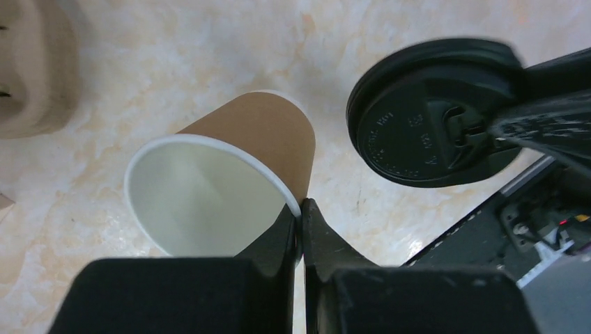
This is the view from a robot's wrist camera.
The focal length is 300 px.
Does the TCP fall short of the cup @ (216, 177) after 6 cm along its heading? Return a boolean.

false

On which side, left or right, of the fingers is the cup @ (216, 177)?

left

